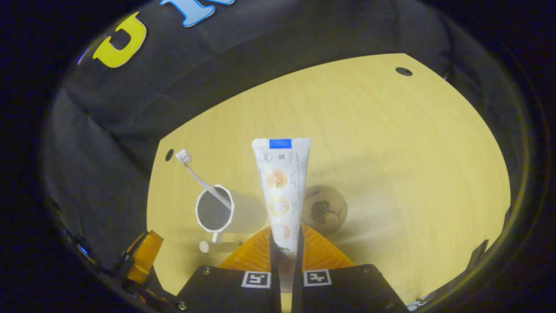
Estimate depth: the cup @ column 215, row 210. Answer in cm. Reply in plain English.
Measured from the camera, the cup @ column 215, row 210 is 25.1 cm away.
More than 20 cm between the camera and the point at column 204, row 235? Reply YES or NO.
YES.
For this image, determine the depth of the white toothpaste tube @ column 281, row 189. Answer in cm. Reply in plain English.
The picture puts the white toothpaste tube @ column 281, row 189 at a depth of 10.3 cm.
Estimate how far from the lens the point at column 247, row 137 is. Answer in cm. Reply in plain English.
The camera is separated from the point at column 247, row 137 by 41.2 cm.
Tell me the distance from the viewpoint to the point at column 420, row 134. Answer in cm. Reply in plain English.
In this image, the depth of the point at column 420, row 134 is roughly 23.3 cm.
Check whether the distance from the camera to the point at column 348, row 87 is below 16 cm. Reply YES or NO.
NO.
